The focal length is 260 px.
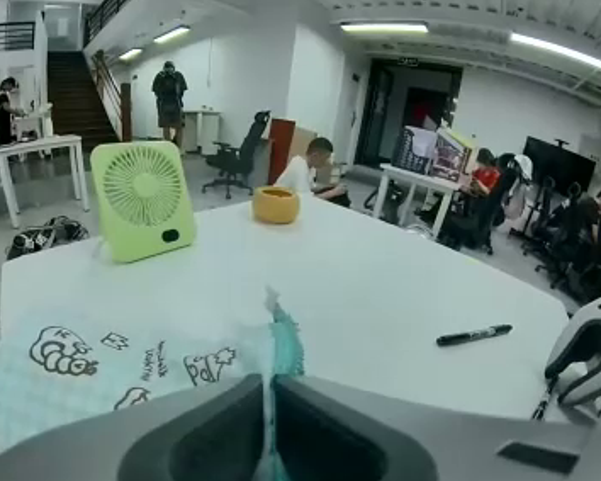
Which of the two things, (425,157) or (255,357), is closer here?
(255,357)

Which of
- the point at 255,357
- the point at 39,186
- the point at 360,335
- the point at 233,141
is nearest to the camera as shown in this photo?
the point at 255,357

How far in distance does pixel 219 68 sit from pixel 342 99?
2.161m

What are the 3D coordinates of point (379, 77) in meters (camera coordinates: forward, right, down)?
(4.625, 1.626, -3.217)

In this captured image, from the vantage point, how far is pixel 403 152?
1853 mm

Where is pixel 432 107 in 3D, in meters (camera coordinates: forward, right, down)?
(4.417, 2.526, -2.493)

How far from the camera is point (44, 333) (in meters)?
0.162

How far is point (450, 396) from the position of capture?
20.3cm

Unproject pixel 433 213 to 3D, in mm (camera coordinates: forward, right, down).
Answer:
(2328, 1257, -261)

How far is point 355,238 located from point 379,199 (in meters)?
1.673

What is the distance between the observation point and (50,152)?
2.993 metres

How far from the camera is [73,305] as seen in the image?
0.205 meters

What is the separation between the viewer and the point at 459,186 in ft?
5.860

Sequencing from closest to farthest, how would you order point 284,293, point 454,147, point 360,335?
1. point 360,335
2. point 284,293
3. point 454,147

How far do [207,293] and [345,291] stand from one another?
0.575ft

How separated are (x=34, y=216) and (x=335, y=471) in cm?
311.8

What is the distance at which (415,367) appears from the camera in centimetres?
23.1

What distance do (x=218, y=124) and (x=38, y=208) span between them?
9.737 ft

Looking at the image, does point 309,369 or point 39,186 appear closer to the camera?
point 309,369

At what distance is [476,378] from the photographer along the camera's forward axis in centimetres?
22.5

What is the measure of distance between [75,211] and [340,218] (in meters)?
2.721

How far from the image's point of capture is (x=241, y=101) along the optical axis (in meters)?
3.656

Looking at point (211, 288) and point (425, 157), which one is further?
point (425, 157)
